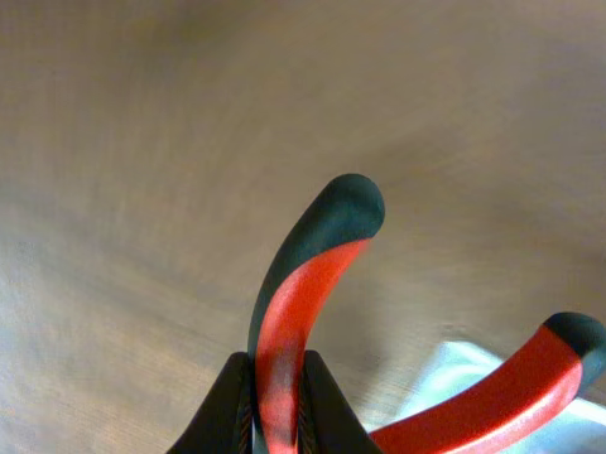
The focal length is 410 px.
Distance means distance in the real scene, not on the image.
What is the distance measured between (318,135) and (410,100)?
0.176 feet

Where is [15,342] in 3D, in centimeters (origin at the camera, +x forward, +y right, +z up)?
(21.4, -15.8, -6.4)

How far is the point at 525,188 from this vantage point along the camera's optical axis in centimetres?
23.9

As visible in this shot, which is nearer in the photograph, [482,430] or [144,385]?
[482,430]

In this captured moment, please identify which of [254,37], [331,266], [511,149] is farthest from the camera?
[511,149]

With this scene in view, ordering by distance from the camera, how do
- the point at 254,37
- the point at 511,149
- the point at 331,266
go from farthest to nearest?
the point at 511,149 → the point at 254,37 → the point at 331,266

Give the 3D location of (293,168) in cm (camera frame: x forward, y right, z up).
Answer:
(22.2, -0.6, 3.2)

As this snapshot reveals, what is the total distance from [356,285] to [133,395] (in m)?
0.141

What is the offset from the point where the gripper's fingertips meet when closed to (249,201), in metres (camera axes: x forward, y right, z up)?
(0.126, -0.023, 0.048)

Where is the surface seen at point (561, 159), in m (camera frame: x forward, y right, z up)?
(0.240, 0.146, 0.038)

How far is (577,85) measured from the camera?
236 millimetres

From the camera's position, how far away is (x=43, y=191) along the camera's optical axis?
0.207 m

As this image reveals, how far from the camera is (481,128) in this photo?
232mm

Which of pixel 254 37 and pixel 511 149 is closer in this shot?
pixel 254 37

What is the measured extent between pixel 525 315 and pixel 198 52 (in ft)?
0.779

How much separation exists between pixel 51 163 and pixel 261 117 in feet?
0.371

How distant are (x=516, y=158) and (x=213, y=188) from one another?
170 mm

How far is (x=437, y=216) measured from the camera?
235 millimetres

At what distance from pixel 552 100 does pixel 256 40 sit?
0.166m

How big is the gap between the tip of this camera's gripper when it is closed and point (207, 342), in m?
0.144

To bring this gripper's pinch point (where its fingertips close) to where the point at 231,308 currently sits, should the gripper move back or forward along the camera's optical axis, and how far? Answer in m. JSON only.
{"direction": "forward", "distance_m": 0.132}

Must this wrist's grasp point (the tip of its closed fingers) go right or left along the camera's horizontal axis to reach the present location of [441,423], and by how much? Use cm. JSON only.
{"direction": "right", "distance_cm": 3.8}

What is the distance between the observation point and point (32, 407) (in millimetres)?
220

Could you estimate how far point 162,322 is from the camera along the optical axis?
0.731 feet

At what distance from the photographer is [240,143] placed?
0.217 meters

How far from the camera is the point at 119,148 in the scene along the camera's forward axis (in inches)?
8.23

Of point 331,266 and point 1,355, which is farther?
point 1,355
